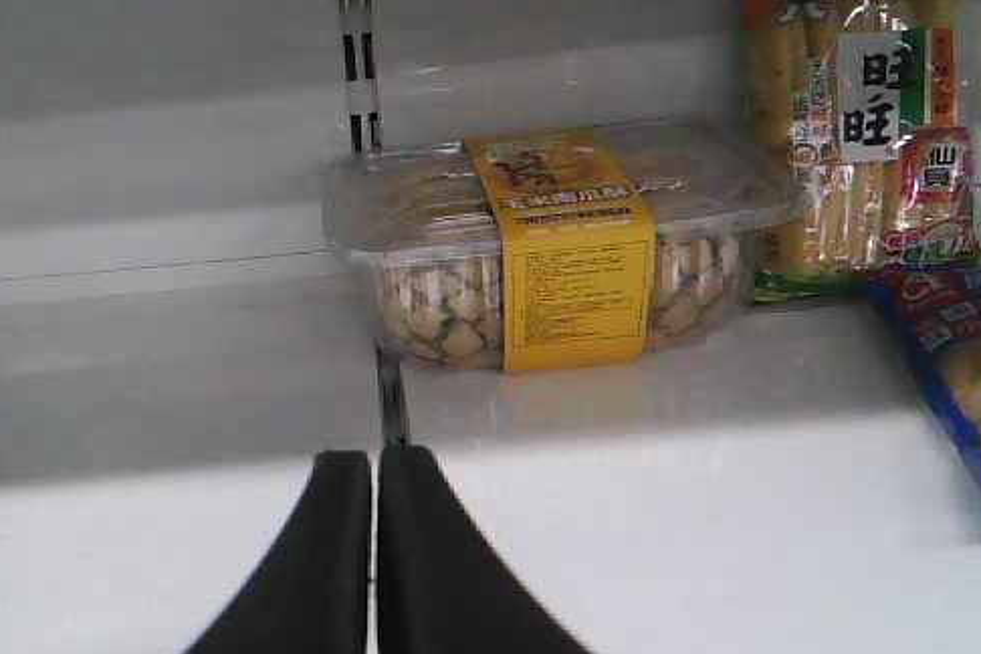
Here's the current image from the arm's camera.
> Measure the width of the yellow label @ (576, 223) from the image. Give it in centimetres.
About 7.2 centimetres
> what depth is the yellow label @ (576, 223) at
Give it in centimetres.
About 47.6 centimetres
